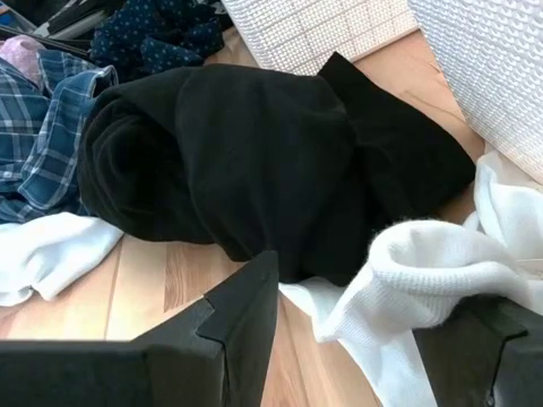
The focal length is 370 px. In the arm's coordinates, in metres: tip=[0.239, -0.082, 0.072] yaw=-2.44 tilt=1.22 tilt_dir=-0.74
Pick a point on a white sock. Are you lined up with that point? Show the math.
White sock: pixel (480, 266)
Where the gripper would land, going straight down: (386, 375)
Offset right in the image: about 0.033 m
Offset up in the image: about -0.025 m (measured parallel to the ground, though from here the point appears above the landing spot)
Image right, in the arm's axes = (cos(yaw), sin(yaw)) = (cos(-2.44), sin(-2.44)) = (-0.764, -0.645)
Image up, in the arm's axes = (-sin(yaw), cos(yaw)) = (0.645, -0.764)
Move = offset right * image right + offset up * image up = 0.033 * (-0.764, -0.645) + (-0.025) * (0.645, -0.764) = (-0.041, -0.002) m
Goal = tip + move = (0.239, -0.082) + (-0.041, -0.002) = (0.198, -0.084) m
Distance to move = sqrt((-0.041)^2 + (-0.002)^2) = 0.041 m
Lined up (within 0.02 m)? 0.041 >= 0.02, so no
